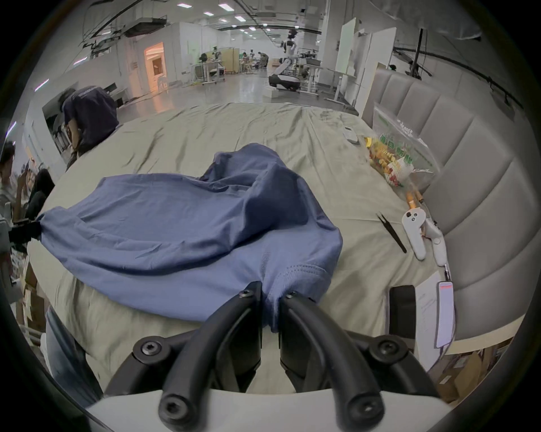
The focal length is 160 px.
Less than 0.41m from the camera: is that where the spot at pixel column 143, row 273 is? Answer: Yes
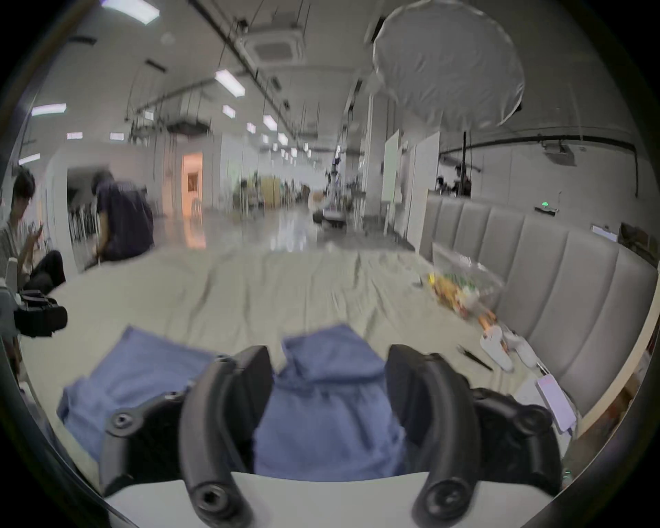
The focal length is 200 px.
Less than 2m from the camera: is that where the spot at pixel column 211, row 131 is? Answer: No
